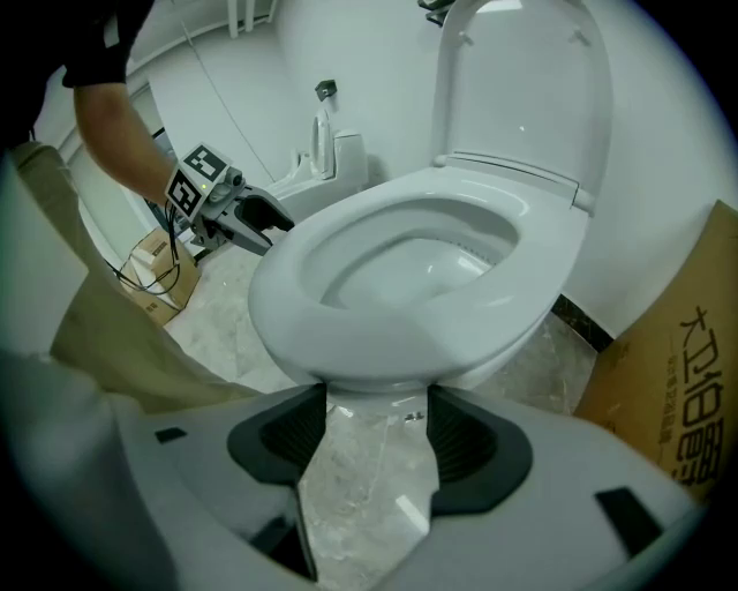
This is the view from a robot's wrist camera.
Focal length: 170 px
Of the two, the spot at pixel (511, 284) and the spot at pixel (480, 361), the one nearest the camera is the spot at pixel (480, 361).
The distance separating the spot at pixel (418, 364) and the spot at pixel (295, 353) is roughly 75 mm.
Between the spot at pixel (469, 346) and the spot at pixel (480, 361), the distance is 10 mm.
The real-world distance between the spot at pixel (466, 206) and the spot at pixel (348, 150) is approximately 927 mm.
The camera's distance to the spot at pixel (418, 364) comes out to 91 mm.
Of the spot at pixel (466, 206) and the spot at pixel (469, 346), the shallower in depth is the spot at pixel (469, 346).
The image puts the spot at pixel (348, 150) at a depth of 829 mm.
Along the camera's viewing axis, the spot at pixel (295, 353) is 104 mm out.
